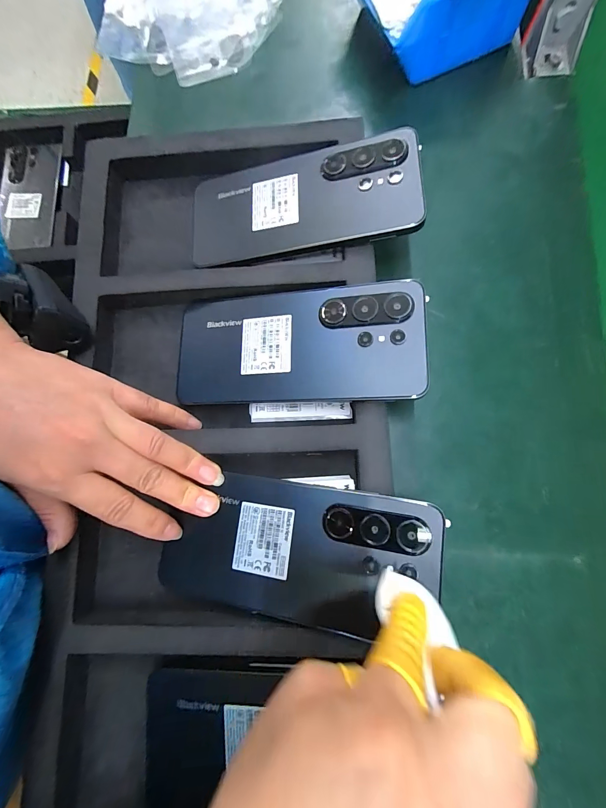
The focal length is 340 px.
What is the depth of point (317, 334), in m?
0.223
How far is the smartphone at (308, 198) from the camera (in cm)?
24.5
